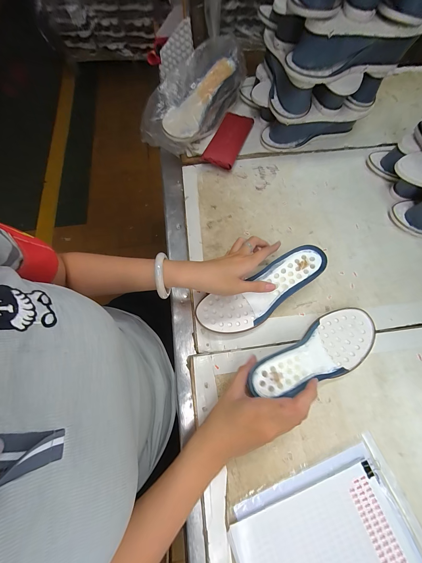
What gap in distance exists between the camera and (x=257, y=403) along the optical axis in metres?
0.284

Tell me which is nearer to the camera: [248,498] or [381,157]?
[248,498]

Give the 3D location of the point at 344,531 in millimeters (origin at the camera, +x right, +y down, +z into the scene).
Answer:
(175, 329, 298)

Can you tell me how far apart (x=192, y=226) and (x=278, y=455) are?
0.422 m

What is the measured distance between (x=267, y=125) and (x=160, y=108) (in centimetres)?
25.9

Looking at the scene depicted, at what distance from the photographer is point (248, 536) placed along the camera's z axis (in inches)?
11.56

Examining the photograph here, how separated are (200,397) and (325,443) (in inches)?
7.72

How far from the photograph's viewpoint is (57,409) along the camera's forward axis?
16.7 centimetres

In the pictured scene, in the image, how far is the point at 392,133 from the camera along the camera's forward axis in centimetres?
56.0

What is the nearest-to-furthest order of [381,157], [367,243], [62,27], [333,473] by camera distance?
[333,473] → [367,243] → [381,157] → [62,27]

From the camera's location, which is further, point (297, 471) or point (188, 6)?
point (188, 6)

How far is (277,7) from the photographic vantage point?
1.272 ft

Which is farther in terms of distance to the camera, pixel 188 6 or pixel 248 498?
pixel 188 6

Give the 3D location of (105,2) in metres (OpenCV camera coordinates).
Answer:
(-0.740, -1.951, 1.589)

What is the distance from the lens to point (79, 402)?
181 millimetres

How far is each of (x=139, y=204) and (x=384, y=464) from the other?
1605 millimetres

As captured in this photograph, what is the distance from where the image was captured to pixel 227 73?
0.489 metres

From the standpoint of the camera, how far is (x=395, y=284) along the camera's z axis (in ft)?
1.403

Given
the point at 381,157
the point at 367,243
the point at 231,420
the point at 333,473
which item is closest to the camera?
the point at 231,420

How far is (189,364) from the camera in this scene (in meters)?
0.384

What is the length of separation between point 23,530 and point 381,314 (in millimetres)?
509

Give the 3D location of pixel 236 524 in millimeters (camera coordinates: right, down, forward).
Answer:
(34, 320, 299)

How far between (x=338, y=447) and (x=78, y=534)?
0.338 m
